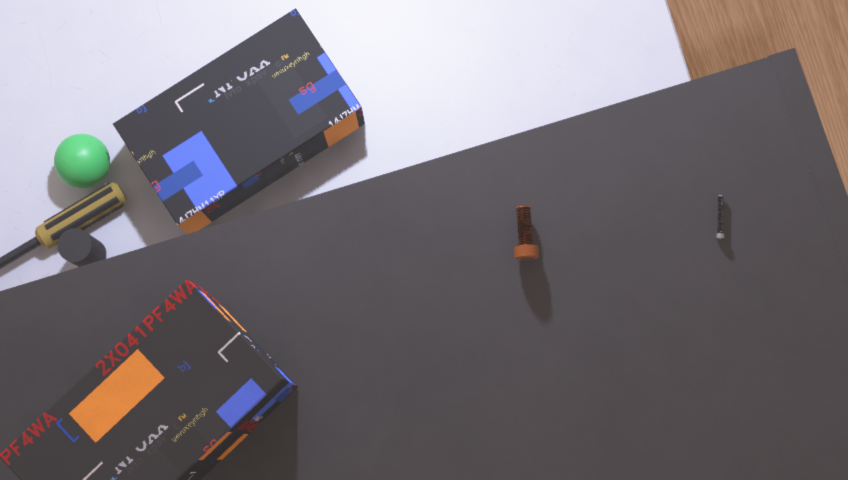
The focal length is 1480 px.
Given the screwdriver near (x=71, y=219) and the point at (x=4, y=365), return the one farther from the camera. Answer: the screwdriver near (x=71, y=219)
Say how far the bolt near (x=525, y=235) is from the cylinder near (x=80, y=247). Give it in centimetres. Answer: 47.2cm
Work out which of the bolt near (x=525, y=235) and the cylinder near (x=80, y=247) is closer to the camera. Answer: the bolt
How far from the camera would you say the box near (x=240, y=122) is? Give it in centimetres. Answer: 112.3cm
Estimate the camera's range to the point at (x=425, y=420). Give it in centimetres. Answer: 75.5cm
